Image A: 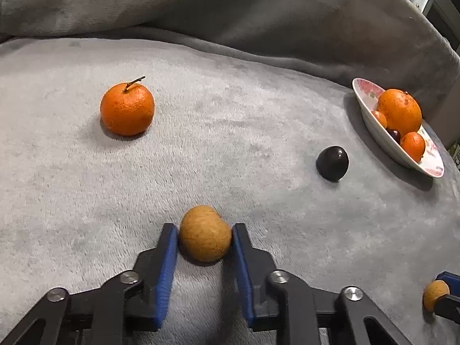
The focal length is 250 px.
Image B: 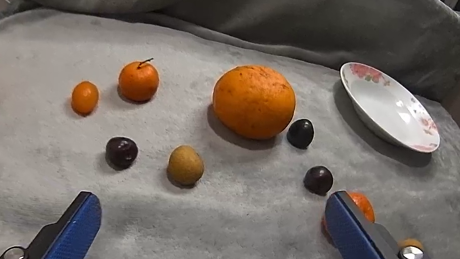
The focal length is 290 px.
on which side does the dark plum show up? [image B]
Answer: right
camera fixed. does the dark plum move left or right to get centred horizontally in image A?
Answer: left
